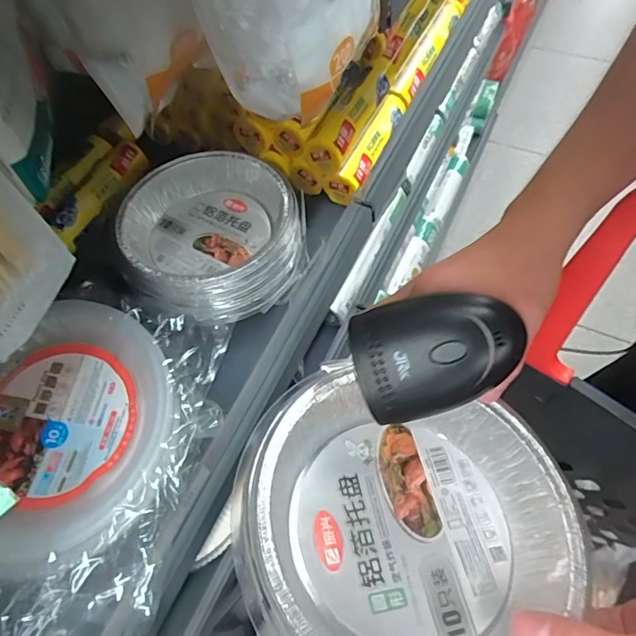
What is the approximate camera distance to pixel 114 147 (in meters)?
0.650

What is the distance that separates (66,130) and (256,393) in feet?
1.390

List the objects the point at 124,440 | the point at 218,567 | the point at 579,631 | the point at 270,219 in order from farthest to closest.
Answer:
the point at 218,567, the point at 270,219, the point at 124,440, the point at 579,631

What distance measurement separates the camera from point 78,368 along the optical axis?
0.456 metres

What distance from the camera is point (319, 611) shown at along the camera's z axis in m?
0.250

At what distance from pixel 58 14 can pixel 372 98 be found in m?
0.361

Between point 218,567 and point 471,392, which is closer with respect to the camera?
point 471,392

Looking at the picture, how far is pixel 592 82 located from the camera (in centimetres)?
169.2

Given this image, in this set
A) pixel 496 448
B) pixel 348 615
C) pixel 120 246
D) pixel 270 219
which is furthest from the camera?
pixel 270 219

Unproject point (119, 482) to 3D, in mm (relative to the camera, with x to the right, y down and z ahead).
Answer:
(-166, 138, 401)

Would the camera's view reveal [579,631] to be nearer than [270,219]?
Yes

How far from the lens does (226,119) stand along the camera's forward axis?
0.589 meters

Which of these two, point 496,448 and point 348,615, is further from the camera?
point 496,448

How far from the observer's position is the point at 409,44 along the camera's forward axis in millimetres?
658

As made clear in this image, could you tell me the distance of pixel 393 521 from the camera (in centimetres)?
28.7

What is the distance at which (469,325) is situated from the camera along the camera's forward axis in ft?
0.849

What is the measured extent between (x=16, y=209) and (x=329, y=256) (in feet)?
1.047

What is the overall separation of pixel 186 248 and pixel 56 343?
15.7cm

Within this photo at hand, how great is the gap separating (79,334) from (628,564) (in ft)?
2.199

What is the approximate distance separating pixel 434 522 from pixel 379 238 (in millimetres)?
602

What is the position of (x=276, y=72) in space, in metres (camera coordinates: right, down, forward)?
(-0.027, -0.164, 0.319)

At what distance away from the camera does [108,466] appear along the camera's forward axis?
41.0 centimetres

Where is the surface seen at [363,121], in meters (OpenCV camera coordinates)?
(0.055, -0.237, 0.576)
